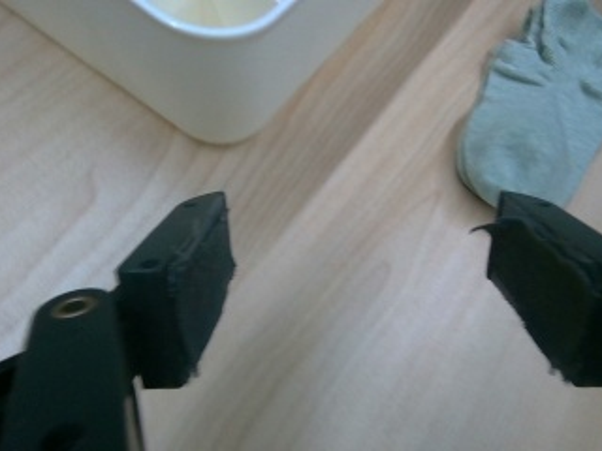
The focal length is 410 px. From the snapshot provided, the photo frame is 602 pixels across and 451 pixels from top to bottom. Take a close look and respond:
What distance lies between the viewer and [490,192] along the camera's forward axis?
188 mm

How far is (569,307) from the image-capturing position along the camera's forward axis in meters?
0.071

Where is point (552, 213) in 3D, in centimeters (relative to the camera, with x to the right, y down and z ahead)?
(5.5, -0.3, 8.5)

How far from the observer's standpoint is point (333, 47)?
217mm

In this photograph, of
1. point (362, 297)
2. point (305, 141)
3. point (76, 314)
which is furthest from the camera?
point (305, 141)

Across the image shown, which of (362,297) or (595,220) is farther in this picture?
(595,220)

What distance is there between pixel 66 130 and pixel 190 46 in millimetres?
96

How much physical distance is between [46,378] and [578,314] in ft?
0.277

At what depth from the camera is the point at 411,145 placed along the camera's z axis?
21.4cm

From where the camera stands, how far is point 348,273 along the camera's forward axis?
18.5 cm

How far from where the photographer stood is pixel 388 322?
0.179m

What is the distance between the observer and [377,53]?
23.4 centimetres

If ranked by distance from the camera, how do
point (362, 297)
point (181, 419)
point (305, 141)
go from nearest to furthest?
1. point (181, 419)
2. point (362, 297)
3. point (305, 141)

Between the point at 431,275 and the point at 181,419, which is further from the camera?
the point at 431,275

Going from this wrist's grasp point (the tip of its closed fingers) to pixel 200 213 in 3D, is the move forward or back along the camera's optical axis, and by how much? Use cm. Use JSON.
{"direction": "back", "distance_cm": 1.8}

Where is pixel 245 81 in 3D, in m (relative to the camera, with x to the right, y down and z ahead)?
(-0.020, -0.053, 0.153)

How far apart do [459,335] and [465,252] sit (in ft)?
0.133

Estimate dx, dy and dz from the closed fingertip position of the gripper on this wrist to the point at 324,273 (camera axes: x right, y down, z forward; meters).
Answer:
(-0.007, 0.014, 0.071)

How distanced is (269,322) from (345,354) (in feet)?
0.113

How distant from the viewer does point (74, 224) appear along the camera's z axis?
17.8 cm

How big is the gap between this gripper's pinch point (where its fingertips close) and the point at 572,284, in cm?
5.3

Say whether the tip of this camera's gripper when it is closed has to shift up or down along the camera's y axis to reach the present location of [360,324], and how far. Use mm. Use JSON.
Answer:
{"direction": "down", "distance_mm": 36}

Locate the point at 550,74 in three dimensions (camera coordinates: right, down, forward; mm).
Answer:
(145, -88, 226)

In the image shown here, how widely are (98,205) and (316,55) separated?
12.2 centimetres

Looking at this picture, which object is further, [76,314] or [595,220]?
[595,220]

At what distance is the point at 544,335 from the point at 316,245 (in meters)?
0.117

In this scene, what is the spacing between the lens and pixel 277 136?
20.6 cm
